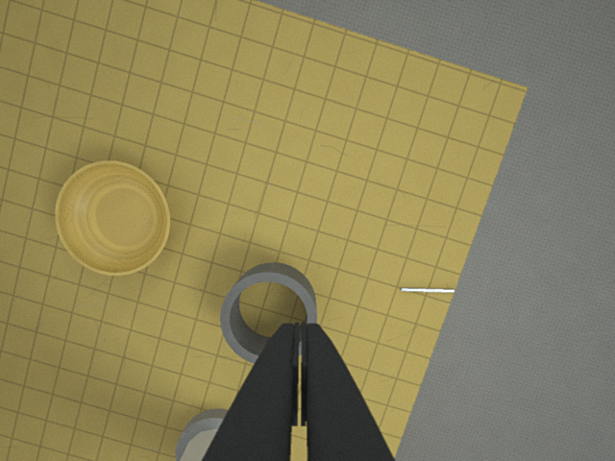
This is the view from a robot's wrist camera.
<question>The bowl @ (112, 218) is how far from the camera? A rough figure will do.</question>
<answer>15 inches</answer>
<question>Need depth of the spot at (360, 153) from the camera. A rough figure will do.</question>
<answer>15 inches</answer>
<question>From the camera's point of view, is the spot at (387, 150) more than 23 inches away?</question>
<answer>No</answer>
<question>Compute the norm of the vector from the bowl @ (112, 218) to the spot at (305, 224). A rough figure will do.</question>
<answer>8 inches</answer>
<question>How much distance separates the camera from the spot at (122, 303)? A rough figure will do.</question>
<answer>16 inches</answer>
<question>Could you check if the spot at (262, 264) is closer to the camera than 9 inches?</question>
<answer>No</answer>
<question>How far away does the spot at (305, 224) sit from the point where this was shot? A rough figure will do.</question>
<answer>15 inches</answer>
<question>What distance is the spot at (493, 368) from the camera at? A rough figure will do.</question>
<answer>43 inches</answer>
